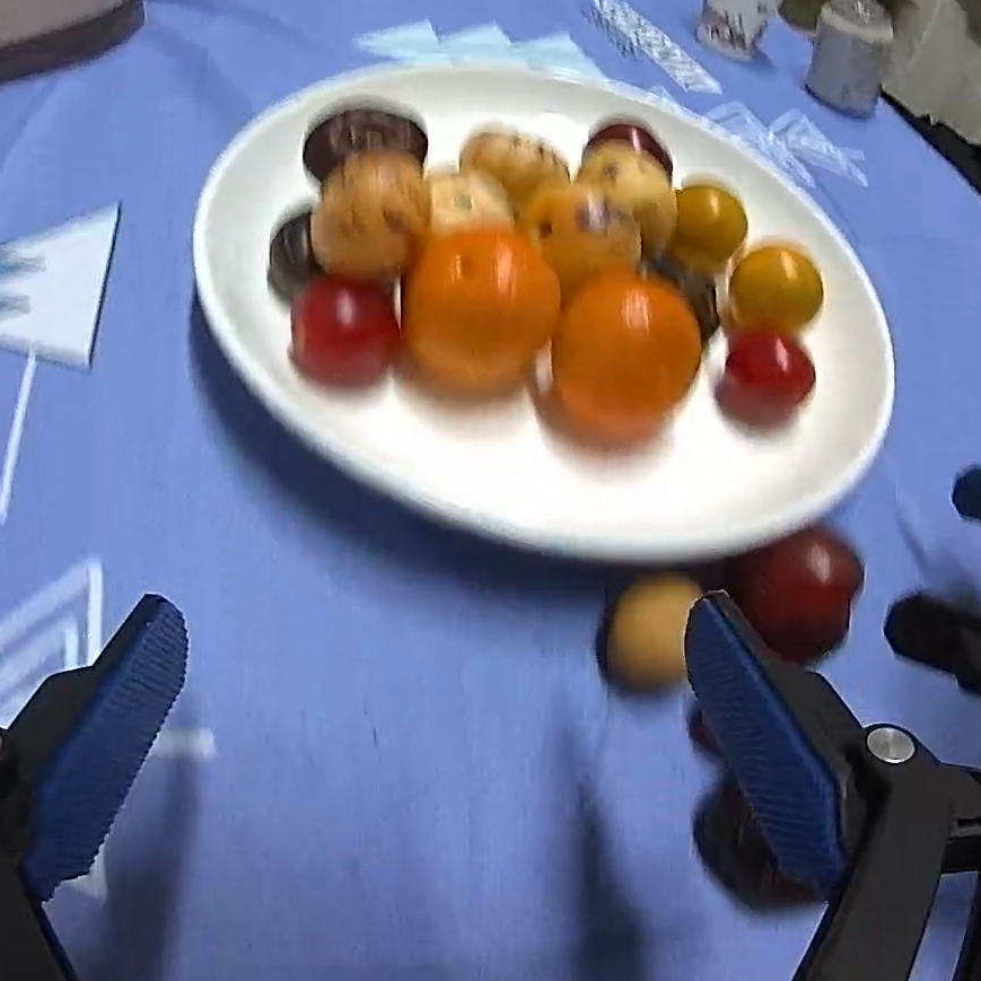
So in this shot, is the orange fruit located at (481, 299) right or left of the white plate located at (714, 488)?
Answer: Left
To head to the orange fruit located at (481, 299), should the white plate located at (714, 488) move down or up in the image?
Answer: Up
Is the orange fruit located at (481, 299) too wide to fit between the fingers when they open to 1.2 inches?
Answer: Yes
